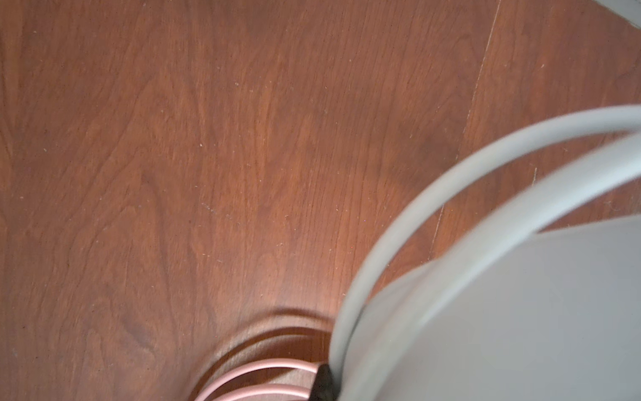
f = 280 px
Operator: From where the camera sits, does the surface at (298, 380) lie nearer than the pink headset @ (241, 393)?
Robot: no
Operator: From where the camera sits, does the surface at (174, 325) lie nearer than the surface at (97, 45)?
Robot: no
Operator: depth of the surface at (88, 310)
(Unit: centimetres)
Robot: Depth: 22.6 cm.
